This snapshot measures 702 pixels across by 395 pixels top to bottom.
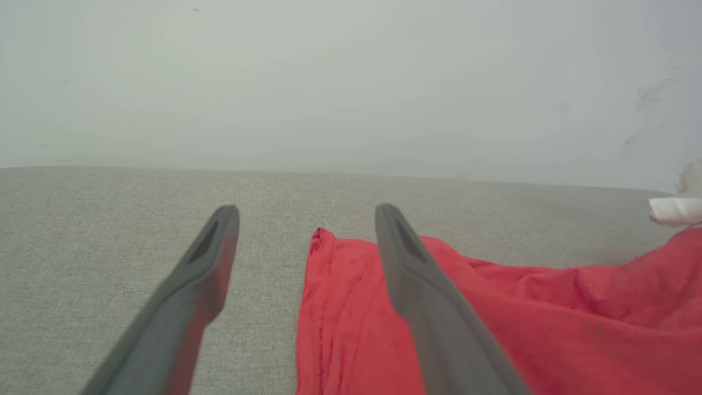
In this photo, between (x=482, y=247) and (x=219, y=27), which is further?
(x=219, y=27)

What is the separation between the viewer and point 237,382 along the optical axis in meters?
0.19

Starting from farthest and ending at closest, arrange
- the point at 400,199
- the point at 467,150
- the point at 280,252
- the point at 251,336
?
the point at 467,150, the point at 400,199, the point at 280,252, the point at 251,336

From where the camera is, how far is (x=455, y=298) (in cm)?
7.6

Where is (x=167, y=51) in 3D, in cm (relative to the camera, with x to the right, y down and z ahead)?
(-28.1, -22.5, 49.6)

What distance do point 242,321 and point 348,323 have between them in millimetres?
71

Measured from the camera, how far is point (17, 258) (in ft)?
0.78

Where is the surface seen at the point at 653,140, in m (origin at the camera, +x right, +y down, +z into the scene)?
(0.635, -0.121, 0.754)

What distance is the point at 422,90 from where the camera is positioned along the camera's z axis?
23.85 inches

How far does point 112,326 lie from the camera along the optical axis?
0.677ft

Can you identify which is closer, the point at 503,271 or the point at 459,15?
the point at 503,271

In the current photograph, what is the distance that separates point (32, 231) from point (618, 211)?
648 mm

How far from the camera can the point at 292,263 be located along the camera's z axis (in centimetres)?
27.9

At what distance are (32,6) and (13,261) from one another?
0.42 meters

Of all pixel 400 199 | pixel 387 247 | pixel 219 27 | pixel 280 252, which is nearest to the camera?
pixel 387 247

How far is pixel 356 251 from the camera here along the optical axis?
11.24 inches

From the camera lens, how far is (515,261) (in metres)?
0.33

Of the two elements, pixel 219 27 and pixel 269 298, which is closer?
pixel 269 298

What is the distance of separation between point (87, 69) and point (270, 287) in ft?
1.63

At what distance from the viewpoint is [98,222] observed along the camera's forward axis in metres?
0.29

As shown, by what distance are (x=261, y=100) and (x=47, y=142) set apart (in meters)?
0.38

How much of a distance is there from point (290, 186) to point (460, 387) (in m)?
0.35

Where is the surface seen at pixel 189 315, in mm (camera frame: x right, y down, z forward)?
(-32, 23, 66)
